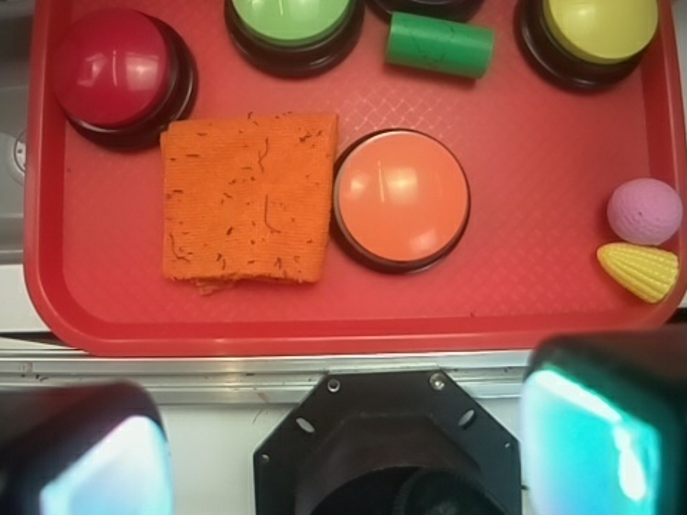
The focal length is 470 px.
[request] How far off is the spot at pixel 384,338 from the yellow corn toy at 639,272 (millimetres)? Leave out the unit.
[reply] 156
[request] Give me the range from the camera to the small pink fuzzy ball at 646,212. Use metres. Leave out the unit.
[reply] 0.261
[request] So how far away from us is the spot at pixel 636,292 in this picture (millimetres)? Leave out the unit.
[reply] 278
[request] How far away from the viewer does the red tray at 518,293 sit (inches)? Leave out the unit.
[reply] 11.5
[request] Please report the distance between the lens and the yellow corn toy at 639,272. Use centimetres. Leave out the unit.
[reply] 27.1
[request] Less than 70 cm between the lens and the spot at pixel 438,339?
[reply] yes
